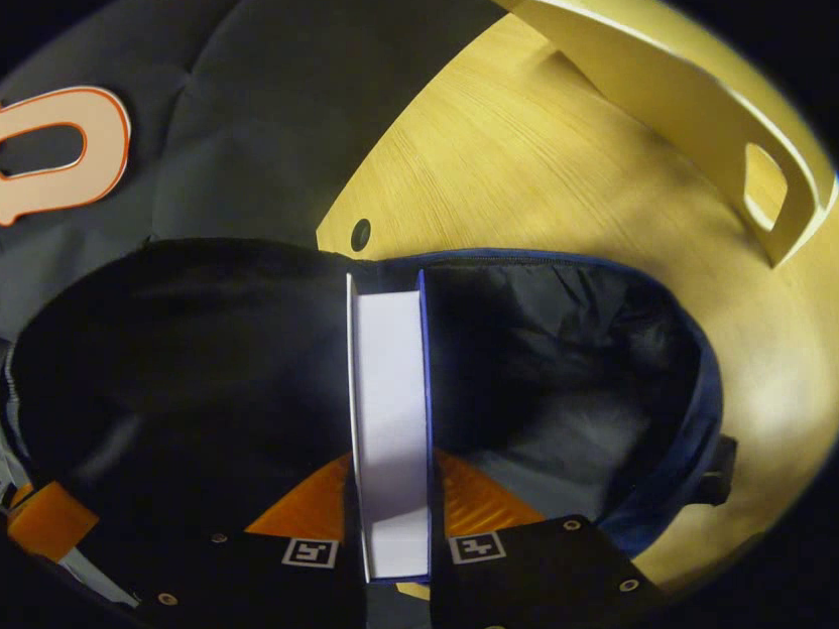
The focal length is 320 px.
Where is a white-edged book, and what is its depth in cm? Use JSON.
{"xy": [390, 398], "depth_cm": 13.8}
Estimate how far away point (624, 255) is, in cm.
18.1
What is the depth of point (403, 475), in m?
0.12
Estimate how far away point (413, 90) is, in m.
0.36
